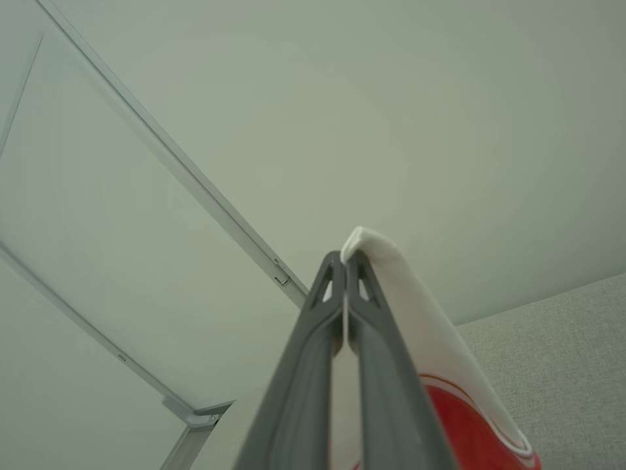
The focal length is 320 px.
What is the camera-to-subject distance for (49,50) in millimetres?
642

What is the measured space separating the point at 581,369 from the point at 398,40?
0.456 meters

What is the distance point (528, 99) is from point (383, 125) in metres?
0.209

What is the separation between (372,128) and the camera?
0.522 meters

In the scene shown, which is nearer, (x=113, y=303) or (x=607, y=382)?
(x=607, y=382)

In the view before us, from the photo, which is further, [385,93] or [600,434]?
[385,93]

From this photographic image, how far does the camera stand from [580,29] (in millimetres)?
370

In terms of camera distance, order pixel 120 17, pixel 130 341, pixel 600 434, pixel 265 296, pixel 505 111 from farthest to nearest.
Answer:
pixel 130 341, pixel 265 296, pixel 120 17, pixel 505 111, pixel 600 434

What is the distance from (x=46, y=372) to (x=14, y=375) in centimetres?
8.8

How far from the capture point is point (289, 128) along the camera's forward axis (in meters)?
0.570

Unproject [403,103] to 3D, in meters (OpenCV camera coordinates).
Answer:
(0.140, -0.204, 0.488)

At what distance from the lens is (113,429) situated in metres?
1.092

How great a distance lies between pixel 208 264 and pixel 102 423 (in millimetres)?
756

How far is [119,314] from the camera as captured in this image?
1.014 m

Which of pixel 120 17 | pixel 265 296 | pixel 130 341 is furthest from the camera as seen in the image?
pixel 130 341

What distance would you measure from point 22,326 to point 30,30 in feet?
2.789

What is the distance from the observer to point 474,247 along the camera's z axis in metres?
0.564

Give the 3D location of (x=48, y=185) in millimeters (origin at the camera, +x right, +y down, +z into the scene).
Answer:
(-664, -124, 826)

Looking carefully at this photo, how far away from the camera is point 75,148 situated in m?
0.745

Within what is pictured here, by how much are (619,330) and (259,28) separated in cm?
60.2

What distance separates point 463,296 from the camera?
608mm

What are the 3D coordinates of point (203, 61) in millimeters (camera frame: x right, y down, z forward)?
(-189, -302, 563)

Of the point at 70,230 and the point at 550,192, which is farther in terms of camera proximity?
the point at 70,230
